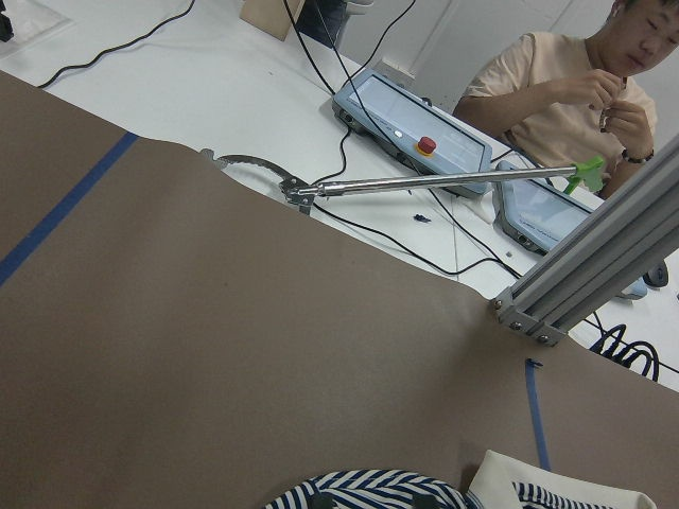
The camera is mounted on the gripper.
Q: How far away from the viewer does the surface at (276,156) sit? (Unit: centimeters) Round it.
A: 69cm
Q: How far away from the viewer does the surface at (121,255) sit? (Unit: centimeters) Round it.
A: 33cm
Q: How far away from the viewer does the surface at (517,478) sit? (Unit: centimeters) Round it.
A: 35cm
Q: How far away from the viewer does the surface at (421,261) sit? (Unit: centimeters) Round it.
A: 68cm
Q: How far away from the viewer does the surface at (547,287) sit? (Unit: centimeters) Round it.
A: 43cm
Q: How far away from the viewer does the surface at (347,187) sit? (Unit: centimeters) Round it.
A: 65cm
